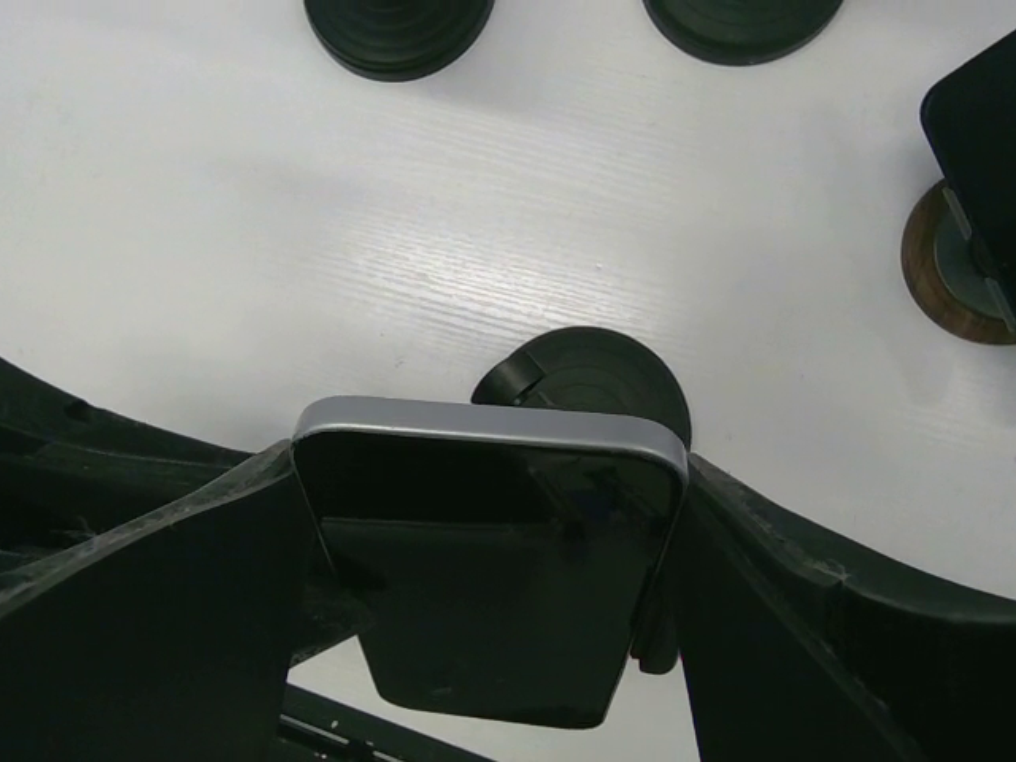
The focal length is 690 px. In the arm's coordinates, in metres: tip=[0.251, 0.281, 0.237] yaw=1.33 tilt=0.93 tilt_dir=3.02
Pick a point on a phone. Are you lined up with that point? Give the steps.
Phone: at (494, 508)
Going straight down, the gripper lands at: (489, 461)
Gap right in the image ≈ 0.006 m
Gap up in the image ≈ -0.006 m
Image right, in the arm's axes = (cos(yaw), sin(yaw)) = (cos(1.33), sin(1.33)) = (0.238, 0.971)
Image up, in the arm's axes = (-sin(yaw), cos(yaw)) = (-0.971, 0.238)
Move = gap right * image right + gap up * image up = 0.006 * (0.238, 0.971) + (-0.006) * (-0.971, 0.238) = (0.007, 0.004) m
Target = tip + move = (0.251, 0.281) + (0.007, 0.004) = (0.258, 0.285) m
Distance to move = sqrt(0.007^2 + 0.004^2) = 0.008 m
Lined up (within 0.02 m)? 0.008 < 0.02, so yes
